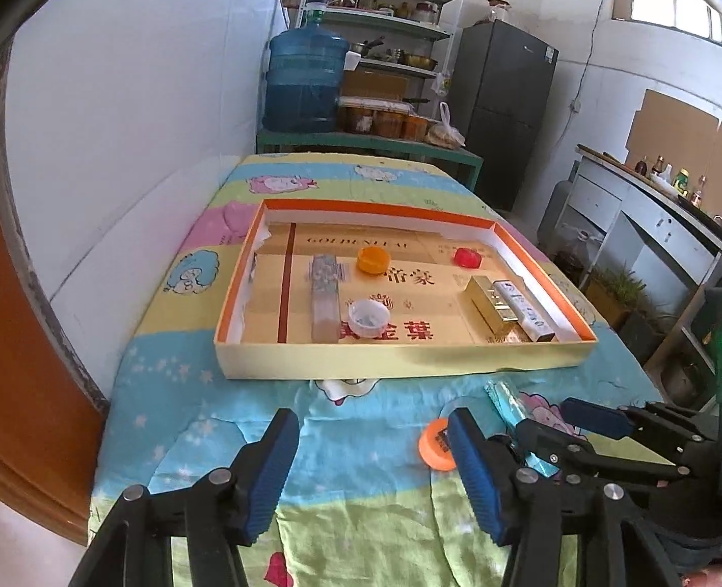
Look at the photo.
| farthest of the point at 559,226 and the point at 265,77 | the point at 559,226 |
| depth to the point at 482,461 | 7 centimetres |
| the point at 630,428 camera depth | 12 centimetres |
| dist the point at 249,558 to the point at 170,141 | 36 centimetres |
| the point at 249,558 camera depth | 10 centimetres |
